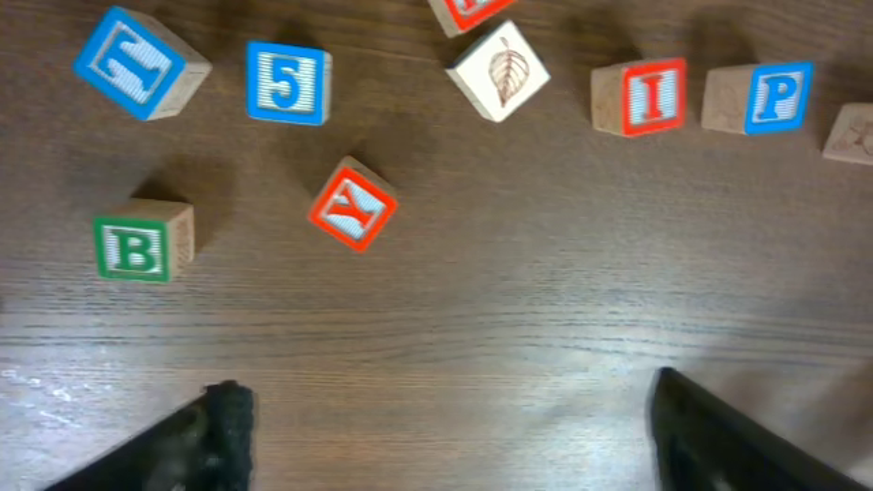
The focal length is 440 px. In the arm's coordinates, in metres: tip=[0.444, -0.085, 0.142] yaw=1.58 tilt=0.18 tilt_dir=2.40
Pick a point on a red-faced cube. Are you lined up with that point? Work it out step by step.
Red-faced cube: at (352, 210)
Spot straight below the gripper: (400, 220)
Error right in the image ≈ -0.023 m
Error up in the image ≈ 0.013 m
Image right, in the arm's axes = (cos(yaw), sin(yaw)) = (cos(1.58), sin(1.58)) = (-0.009, 1.000)
Image up, in the arm's axes = (-sin(yaw), cos(yaw)) = (-1.000, -0.009)
Move = error right × image right + error up × image up = -0.023 × (-0.009, 1.000) + 0.013 × (-1.000, -0.009) = (-0.013, -0.023) m
Target = tip + move = (0.444, -0.085) + (-0.013, -0.023) = (0.431, -0.108) m
Distance to move = √((-0.013)² + (-0.023)²) = 0.026 m
Lined up (within 0.02 m)? 0.026 ≥ 0.02, so no
